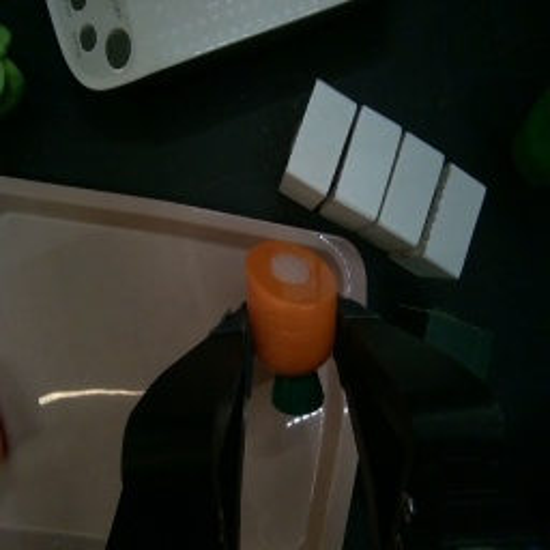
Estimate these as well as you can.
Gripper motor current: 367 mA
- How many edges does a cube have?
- A cube has 12 edges.
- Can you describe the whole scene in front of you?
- My dark gripper is holding an orange object with a green end over the corner of a pale, shallow tray. A row of white blocks sits on the dark surface nearby, and part of a white item with dark round spots shows at the top. The lighting is dim, and bits of green objects are visible at the edges.
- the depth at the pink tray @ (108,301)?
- The depth is 18.1 centimeters.
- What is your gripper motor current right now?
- My gripper motor current is 367 mA.
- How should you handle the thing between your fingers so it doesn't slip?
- Keep a gentle, steady grip.
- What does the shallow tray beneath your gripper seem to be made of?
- Smooth, shiny plastic.
